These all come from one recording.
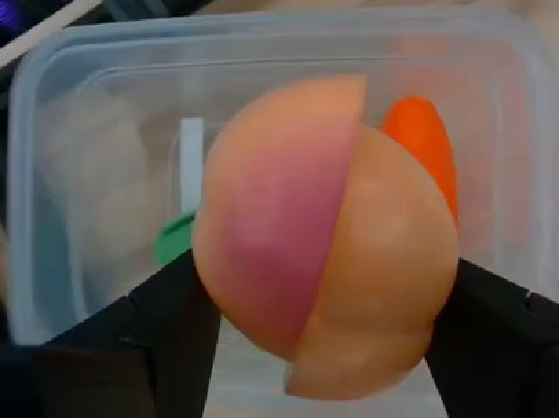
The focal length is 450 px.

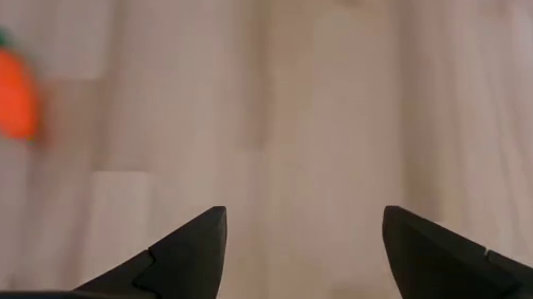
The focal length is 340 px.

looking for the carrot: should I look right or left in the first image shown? right
